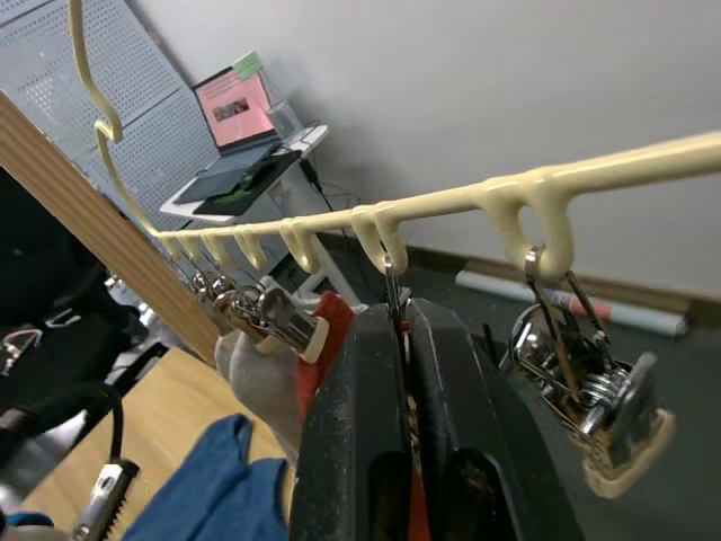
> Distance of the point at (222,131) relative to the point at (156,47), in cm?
about 45.8 centimetres
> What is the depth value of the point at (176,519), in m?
about 0.401 metres
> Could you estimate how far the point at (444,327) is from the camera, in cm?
about 8.1 centimetres
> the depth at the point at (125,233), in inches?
about 19.3 inches
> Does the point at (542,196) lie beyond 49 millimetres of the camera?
yes
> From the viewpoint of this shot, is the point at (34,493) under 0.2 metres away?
no
